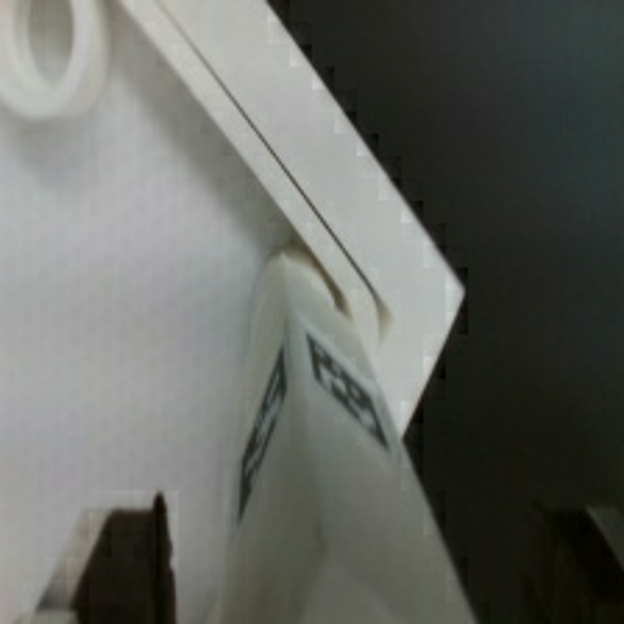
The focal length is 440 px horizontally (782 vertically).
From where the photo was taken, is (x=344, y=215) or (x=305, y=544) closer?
(x=305, y=544)

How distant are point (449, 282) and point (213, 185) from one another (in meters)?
0.09

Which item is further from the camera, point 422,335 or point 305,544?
point 422,335

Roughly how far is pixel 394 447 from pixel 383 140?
0.10 metres

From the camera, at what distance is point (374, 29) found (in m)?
0.17

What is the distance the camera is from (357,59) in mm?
176

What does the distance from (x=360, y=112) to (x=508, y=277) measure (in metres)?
0.08

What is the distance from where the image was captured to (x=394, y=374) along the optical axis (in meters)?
0.17

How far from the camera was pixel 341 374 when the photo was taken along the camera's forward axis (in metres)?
0.11

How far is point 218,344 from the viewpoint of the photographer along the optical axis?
0.593 feet

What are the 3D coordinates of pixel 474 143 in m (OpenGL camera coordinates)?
(0.067, 0.039, -0.187)

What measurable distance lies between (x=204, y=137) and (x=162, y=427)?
6.9cm

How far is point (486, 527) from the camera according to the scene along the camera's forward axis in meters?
0.21

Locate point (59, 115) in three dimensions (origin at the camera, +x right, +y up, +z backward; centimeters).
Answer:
(-8.3, 3.5, -14.3)

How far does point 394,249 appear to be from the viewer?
0.16 meters

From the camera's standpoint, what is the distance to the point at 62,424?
0.18 meters

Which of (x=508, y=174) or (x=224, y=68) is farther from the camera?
(x=508, y=174)

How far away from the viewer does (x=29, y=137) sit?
16.1cm

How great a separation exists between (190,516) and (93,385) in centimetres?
5.0

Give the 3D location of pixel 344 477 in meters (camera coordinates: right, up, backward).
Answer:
(0.005, -0.016, -0.072)

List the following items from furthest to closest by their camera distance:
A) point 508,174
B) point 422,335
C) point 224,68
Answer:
1. point 508,174
2. point 422,335
3. point 224,68

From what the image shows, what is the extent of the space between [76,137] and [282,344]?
4.15 inches

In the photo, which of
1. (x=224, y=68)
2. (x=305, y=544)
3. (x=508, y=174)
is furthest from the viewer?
(x=508, y=174)
